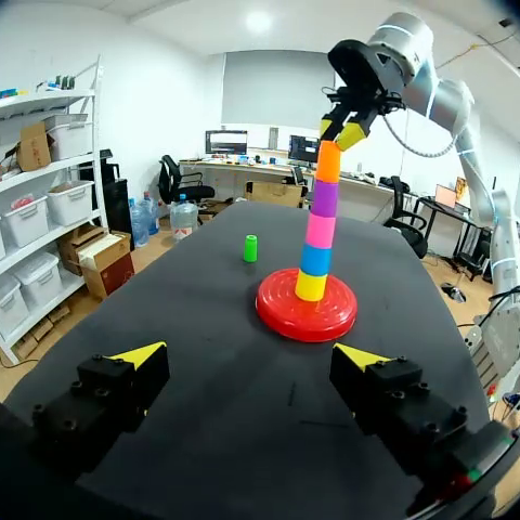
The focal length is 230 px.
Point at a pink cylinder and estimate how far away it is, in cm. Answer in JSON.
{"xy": [322, 226], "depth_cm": 30.4}
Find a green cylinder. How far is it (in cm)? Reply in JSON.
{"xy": [251, 241], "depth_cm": 50.1}
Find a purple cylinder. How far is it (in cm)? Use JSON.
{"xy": [324, 205], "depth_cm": 29.1}
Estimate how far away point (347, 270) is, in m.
0.513
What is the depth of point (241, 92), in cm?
275.2
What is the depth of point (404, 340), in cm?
31.1
